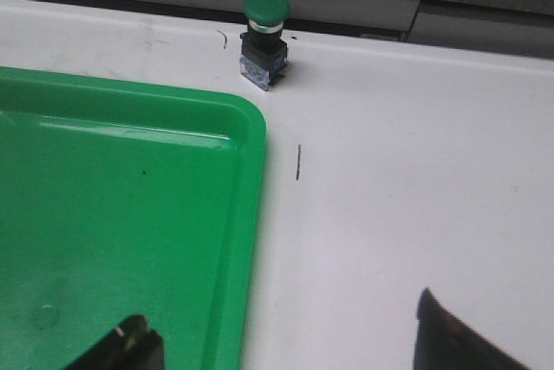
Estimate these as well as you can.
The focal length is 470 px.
Q: Where do I need to move, side to side and up and down, to be pointing at the green button?
A: 0.2 inches to the left, 3.5 inches up
Q: Which way is the green tray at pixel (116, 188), left or right of the gripper jaws?
A: left
Q: tcp to the green button along the approach axis, how far
A: about 12.6 inches
Q: How far forward is the green tray, measured from the fingertips along where the gripper points?
A: about 10.1 inches
